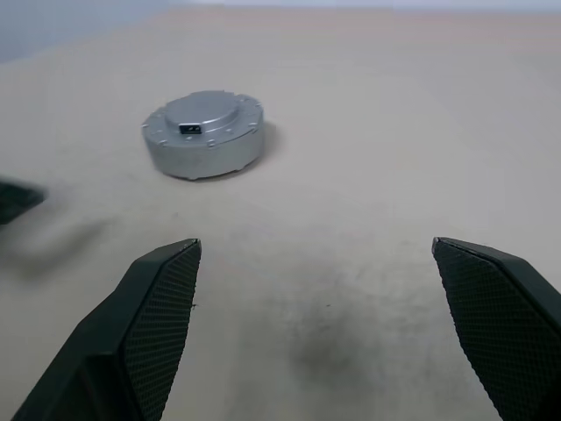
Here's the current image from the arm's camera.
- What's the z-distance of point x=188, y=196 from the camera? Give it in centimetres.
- Looks like 22.1 centimetres.
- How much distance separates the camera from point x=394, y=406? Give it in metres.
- Roughly 0.121 metres.
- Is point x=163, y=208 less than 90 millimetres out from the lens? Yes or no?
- No
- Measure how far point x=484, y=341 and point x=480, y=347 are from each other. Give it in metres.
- Around 0.002 metres.
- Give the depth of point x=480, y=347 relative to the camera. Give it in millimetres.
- Point x=480, y=347 sits about 79 millimetres away.
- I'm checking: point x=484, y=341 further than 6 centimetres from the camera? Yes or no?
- Yes
